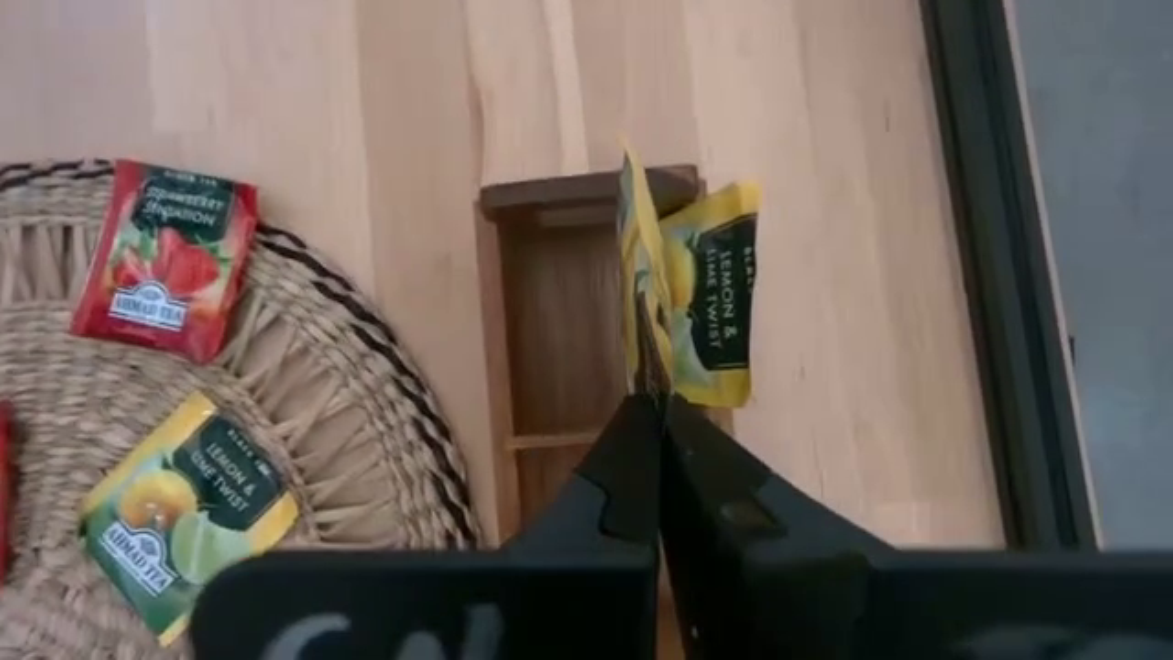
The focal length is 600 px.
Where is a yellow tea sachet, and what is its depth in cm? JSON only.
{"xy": [189, 510], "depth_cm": 23.7}
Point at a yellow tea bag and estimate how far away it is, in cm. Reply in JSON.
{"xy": [706, 230], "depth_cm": 19.1}
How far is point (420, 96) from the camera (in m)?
0.259
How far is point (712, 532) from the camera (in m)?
0.066
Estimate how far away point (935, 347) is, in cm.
24.3
